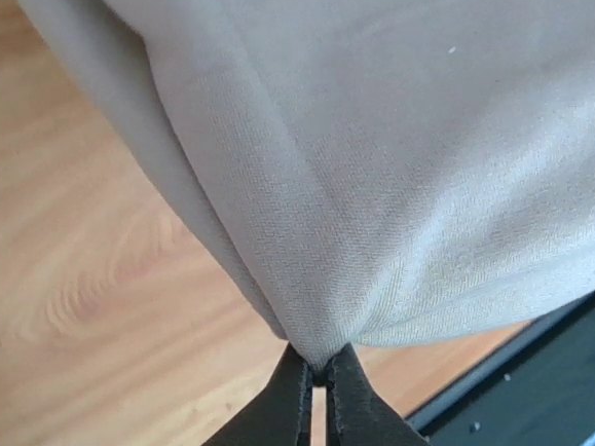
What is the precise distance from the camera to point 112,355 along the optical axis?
275mm

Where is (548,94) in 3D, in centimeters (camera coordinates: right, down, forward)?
(5.7, -2.9, 15.0)

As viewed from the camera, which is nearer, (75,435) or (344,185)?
(344,185)

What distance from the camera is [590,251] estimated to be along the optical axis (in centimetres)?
14.9

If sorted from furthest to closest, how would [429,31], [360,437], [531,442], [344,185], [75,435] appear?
[531,442] → [75,435] → [429,31] → [344,185] → [360,437]

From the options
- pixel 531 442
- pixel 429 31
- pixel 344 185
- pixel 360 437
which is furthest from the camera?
pixel 531 442

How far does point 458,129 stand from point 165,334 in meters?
0.18

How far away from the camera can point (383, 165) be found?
136 millimetres

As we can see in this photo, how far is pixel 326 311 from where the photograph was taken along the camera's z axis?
0.12 metres

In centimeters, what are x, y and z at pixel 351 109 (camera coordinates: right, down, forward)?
(1.2, -2.4, 14.2)

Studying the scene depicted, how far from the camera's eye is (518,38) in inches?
6.17

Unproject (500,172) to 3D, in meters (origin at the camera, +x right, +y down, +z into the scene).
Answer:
(0.043, -0.011, 0.140)

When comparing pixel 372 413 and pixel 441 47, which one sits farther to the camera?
pixel 441 47

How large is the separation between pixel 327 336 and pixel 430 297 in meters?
0.02

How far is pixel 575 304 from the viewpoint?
1.472 ft

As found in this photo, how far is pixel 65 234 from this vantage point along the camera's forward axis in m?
0.25

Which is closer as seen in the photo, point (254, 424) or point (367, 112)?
point (254, 424)

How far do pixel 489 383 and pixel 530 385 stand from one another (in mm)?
40

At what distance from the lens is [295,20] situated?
0.15m

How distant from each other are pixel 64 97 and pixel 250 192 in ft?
0.44

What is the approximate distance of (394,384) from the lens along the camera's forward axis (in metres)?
0.37

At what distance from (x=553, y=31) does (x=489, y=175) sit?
0.150ft

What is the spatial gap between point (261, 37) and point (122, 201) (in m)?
0.13
